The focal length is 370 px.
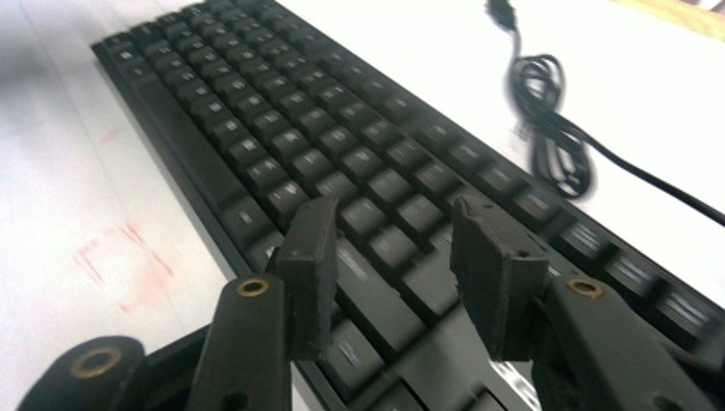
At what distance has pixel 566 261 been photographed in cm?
14.0

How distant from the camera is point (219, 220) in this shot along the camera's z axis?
6.32 inches

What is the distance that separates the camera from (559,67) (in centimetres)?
22.9

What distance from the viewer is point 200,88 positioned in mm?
211

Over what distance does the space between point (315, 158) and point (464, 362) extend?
0.106 m

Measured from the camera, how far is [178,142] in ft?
0.615

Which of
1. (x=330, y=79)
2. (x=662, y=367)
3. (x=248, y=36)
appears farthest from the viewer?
(x=248, y=36)

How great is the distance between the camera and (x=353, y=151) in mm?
177

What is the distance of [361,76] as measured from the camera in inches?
8.34

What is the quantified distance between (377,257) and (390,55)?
0.567 feet

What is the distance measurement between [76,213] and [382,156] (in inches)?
6.08

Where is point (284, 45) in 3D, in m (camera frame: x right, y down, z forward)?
(-0.049, -0.100, 0.233)

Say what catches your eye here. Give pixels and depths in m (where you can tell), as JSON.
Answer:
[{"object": "keyboard", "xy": [300, 129], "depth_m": 0.192}, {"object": "coiled cable", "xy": [549, 112]}]

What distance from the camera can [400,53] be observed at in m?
0.264

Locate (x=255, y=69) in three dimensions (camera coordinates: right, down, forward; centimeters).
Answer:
(-6.3, -8.0, 21.9)

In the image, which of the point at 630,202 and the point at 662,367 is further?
the point at 630,202

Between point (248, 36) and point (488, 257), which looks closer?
point (488, 257)

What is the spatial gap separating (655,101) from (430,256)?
0.200 meters
